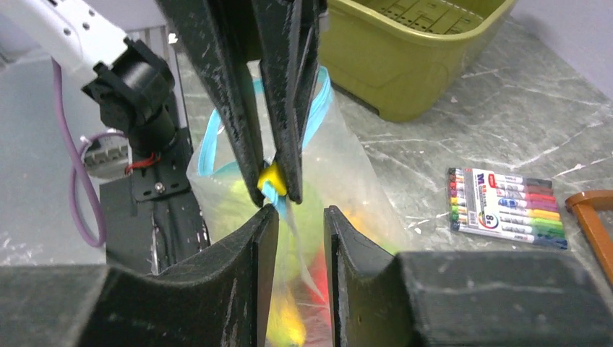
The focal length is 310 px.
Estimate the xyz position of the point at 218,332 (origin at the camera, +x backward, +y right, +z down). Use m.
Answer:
(-0.064, -0.019, 0.033)

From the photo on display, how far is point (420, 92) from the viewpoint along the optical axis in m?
0.43

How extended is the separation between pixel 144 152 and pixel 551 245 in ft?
1.78

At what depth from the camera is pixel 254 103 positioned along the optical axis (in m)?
0.13

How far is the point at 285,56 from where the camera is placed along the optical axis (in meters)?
0.11

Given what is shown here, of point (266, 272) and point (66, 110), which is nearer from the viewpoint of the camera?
point (266, 272)

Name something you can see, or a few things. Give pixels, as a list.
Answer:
- thin teal-blue zipper [319,108]

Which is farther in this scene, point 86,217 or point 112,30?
point 86,217

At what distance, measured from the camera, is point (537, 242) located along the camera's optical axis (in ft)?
1.27

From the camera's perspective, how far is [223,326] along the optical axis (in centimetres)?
6.6

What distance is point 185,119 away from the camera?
49.1 centimetres

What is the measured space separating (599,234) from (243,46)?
475 millimetres

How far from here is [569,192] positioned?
0.44m

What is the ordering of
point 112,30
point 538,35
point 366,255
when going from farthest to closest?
point 538,35 > point 112,30 > point 366,255

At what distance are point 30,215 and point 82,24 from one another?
0.25 m

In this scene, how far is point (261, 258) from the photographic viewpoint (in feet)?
0.36

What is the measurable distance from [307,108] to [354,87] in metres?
0.35

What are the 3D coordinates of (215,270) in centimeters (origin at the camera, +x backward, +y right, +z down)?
(-7.6, -2.4, 2.4)
